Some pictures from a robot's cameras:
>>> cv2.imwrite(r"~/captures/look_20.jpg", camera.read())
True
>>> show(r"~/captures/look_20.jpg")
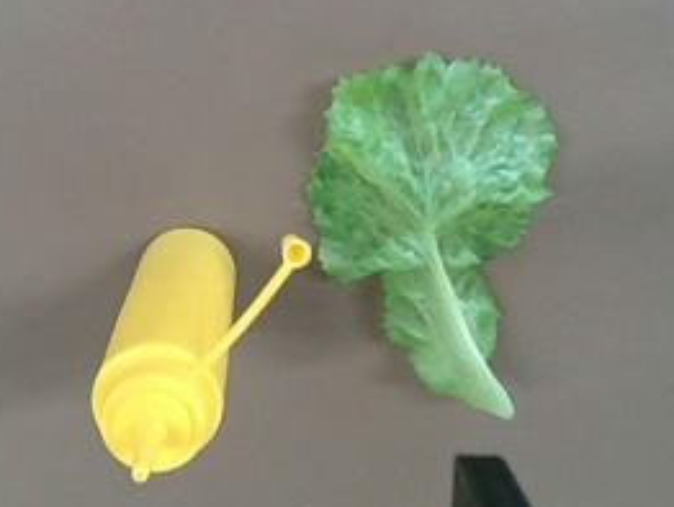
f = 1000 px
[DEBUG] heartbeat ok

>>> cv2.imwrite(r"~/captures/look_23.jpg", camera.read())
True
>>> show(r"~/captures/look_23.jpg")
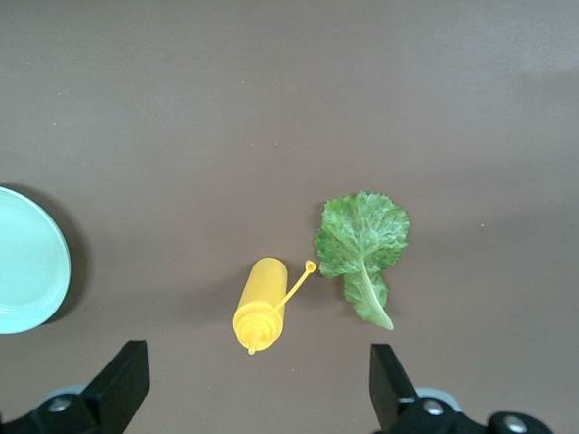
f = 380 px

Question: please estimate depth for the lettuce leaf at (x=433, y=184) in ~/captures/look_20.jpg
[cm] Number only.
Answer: 47

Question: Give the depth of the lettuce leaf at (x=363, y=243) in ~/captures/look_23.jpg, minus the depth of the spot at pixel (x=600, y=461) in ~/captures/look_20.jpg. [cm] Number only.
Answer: -9

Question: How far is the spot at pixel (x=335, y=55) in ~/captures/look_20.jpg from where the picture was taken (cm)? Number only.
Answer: 46

